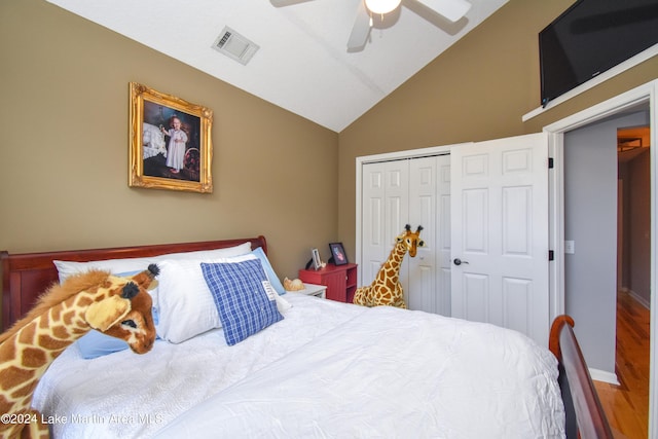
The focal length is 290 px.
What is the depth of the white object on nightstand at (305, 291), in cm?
279.3
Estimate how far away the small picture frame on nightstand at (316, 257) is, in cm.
320.1
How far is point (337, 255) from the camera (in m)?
3.594
